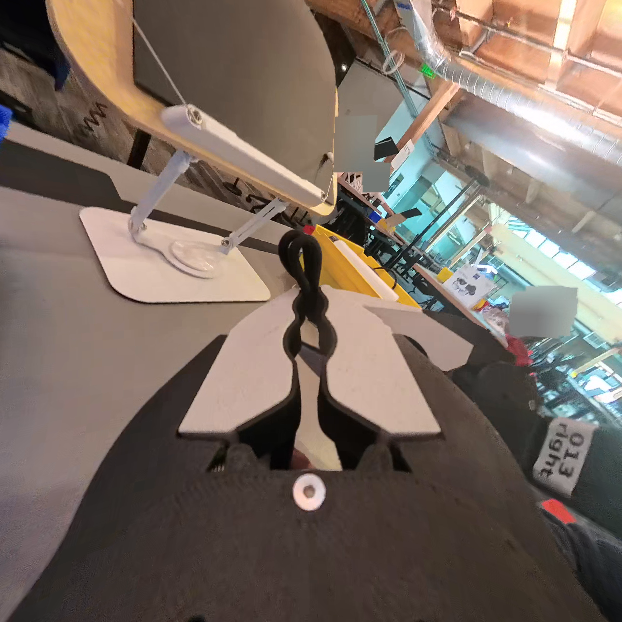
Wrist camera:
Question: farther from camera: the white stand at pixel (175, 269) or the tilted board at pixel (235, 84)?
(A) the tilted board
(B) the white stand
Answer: (B) the white stand

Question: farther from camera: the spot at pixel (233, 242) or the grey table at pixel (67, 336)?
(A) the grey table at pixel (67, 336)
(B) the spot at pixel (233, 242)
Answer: (B) the spot at pixel (233, 242)

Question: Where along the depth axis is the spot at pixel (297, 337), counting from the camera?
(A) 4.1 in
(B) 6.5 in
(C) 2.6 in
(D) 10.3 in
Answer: (A) 4.1 in

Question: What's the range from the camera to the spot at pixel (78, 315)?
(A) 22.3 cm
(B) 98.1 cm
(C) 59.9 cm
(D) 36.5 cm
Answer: (A) 22.3 cm

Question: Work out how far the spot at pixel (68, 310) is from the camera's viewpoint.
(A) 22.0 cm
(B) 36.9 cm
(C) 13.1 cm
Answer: (A) 22.0 cm

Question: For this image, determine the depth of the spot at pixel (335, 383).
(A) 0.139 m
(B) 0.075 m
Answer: (B) 0.075 m

